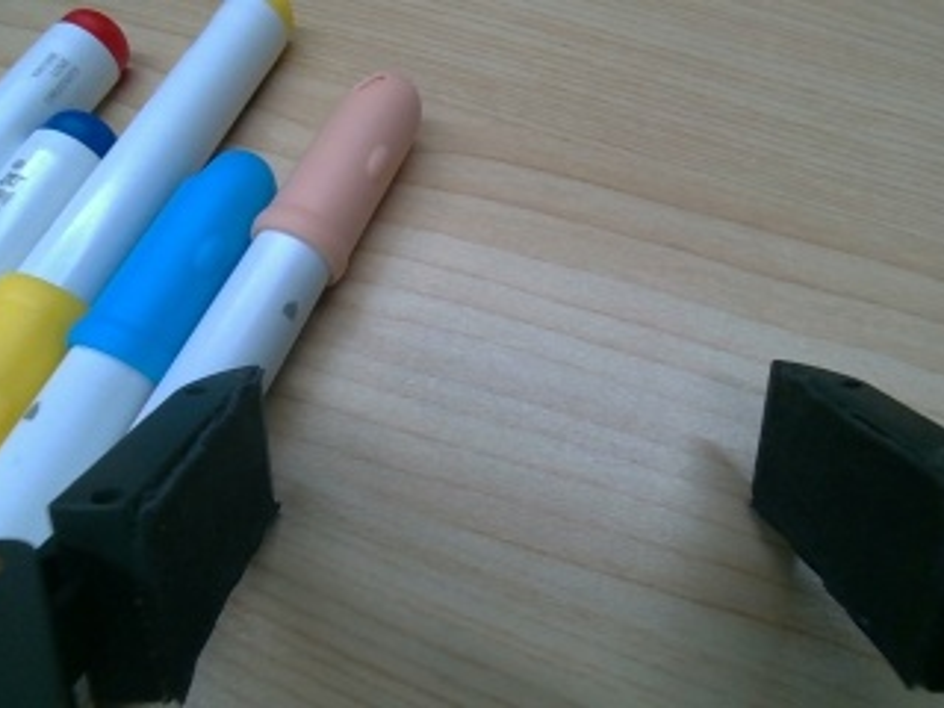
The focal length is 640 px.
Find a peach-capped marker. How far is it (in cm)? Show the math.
Position in the image: (317, 234)
Edges: (254, 236), (330, 282)
Apparent size = sqrt((330 - 254)^2 + (282 - 236)^2) = 89 px
Real size: about 1.5 cm
Depth = focal length * real size / apparent size = 640 * 1.5 / 89 = 10.8 cm
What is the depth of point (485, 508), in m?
0.10
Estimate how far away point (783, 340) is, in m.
0.12
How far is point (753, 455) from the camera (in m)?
0.11
